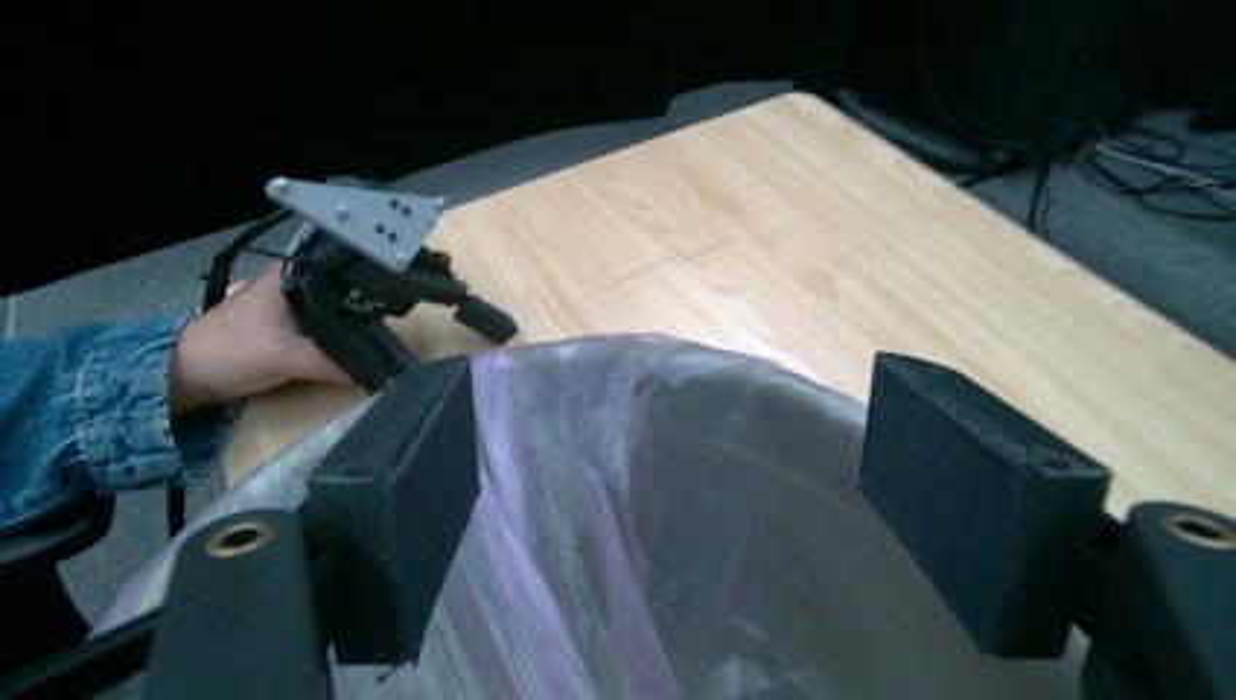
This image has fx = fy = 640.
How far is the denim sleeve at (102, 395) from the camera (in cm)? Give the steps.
True size ≈ 10.0 cm
Edges: (86, 324), (124, 489)
Apparent size = √((124 − 86)² + (489 − 324)²) = 169 px
Depth = focal length × true size / apparent size = 640 × 10.0 / 169 = 37.9 cm
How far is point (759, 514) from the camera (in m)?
0.18
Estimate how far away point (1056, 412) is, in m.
0.40
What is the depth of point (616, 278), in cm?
48.1
